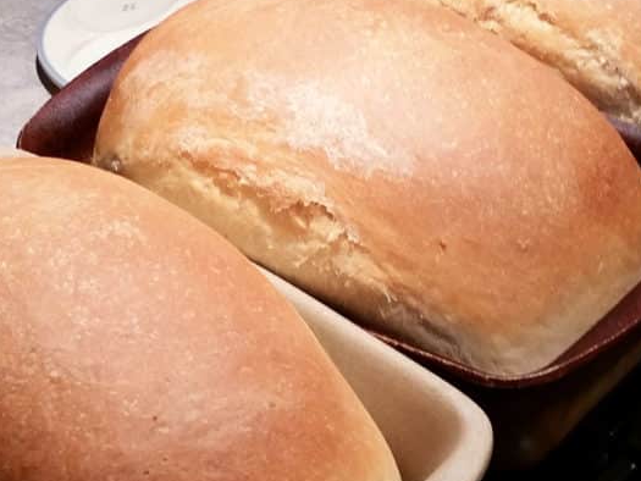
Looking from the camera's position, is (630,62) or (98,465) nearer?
(98,465)

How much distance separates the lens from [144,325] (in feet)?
1.66

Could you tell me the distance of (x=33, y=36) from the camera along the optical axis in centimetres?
112

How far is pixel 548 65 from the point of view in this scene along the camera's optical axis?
75 centimetres

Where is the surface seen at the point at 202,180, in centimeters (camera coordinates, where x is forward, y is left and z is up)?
(65, 6, 3)

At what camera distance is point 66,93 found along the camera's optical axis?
737mm

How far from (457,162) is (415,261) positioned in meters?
0.06

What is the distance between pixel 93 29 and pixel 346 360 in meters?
0.60

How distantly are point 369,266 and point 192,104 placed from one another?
0.47 ft

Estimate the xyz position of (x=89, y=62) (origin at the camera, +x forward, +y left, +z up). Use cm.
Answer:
(104, 20, 15)

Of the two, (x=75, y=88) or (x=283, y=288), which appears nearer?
(x=283, y=288)

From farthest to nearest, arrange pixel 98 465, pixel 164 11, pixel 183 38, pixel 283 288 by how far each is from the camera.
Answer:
pixel 164 11
pixel 183 38
pixel 283 288
pixel 98 465

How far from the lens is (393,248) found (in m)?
0.60

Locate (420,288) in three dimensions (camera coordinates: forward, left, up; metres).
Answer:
(0.59, -0.05, -0.02)

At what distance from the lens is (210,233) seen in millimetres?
572

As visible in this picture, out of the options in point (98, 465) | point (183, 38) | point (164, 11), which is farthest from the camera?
point (164, 11)

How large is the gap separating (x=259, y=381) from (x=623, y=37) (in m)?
0.35

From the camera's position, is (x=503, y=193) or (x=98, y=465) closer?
(x=98, y=465)

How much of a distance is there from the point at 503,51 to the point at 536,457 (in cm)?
22

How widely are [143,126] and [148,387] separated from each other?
0.23m

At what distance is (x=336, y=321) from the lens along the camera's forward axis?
0.58 metres

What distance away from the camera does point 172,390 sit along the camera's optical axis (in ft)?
1.61

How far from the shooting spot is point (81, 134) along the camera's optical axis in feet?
2.43
